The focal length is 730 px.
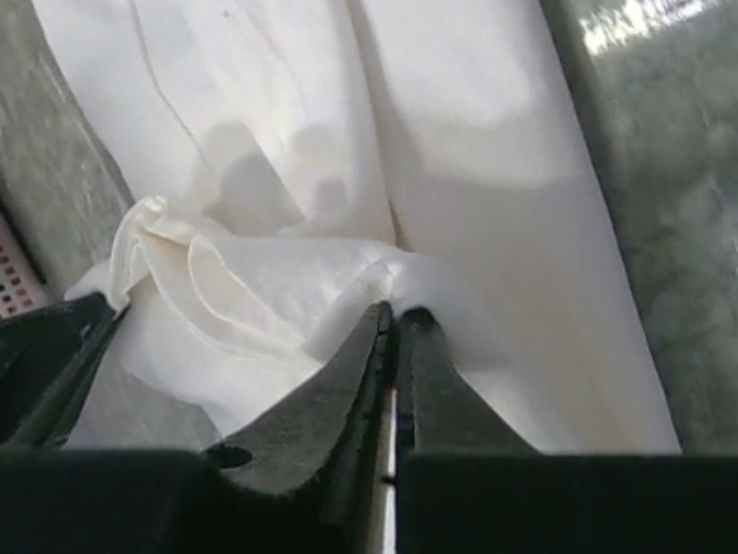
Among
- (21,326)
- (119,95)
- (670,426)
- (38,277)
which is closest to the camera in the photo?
(670,426)

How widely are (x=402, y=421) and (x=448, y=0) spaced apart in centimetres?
10.6

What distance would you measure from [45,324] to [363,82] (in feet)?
0.659

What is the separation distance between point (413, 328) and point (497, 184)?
2.45 inches

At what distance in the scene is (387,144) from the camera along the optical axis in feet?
0.638

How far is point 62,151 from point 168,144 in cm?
20.8

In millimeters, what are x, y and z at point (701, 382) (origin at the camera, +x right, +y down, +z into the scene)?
(77, 24, 165)

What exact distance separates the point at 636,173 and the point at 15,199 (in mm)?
577

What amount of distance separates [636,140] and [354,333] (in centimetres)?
7.4

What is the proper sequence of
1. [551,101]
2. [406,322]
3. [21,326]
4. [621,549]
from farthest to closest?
[21,326], [551,101], [406,322], [621,549]

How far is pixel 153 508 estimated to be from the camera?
3.4 centimetres

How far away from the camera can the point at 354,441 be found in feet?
0.272

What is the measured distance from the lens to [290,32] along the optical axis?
0.201 metres

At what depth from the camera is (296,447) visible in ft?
0.259

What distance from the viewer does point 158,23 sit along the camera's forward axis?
257 millimetres

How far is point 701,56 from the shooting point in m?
0.130

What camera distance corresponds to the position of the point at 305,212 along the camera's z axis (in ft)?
0.740

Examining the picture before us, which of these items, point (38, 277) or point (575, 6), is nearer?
point (575, 6)

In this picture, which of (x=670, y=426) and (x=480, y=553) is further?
(x=670, y=426)

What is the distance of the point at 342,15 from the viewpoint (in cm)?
18.5

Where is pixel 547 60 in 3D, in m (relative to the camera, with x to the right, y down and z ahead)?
(0.038, -0.046, 0.151)

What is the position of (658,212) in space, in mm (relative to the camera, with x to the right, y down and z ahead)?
(63, -14, 153)

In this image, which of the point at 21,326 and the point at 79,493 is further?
the point at 21,326
